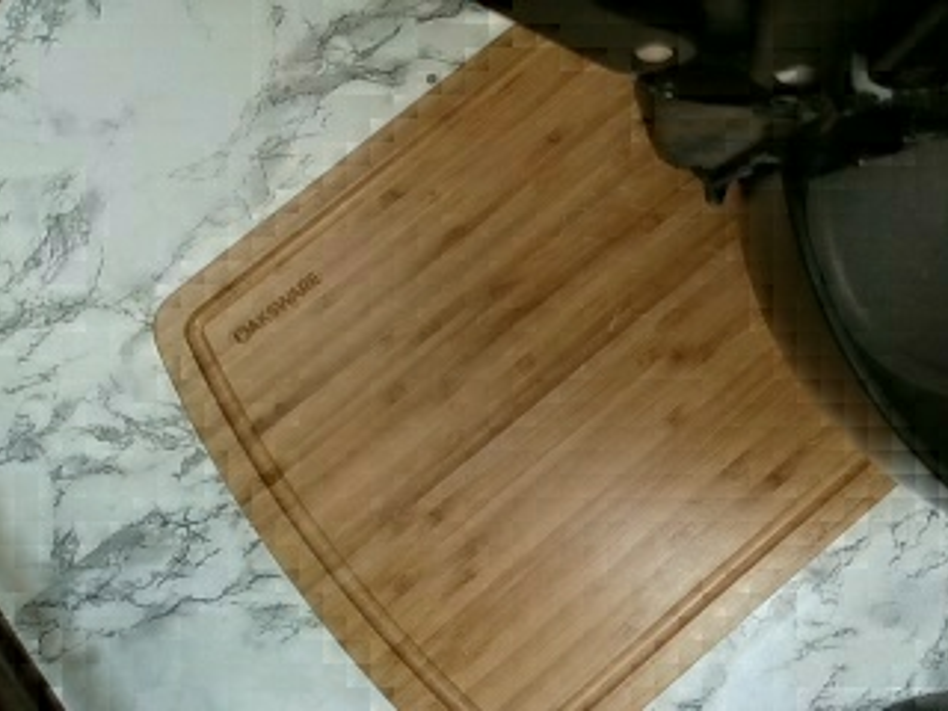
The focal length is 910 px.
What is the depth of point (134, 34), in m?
0.503
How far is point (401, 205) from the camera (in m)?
0.461
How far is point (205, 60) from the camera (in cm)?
49.6
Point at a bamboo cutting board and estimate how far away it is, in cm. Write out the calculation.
Position in the image: (508, 401)
Edge pixels: (333, 172), (707, 647)
Apparent size = sqrt((707 - 333)**2 + (647 - 172)**2) = 605 px
Actual size ~ 29.7 cm
Distance from the camera = focal length * actual size / apparent size = 910 * 29.7 / 605 = 44.7 cm
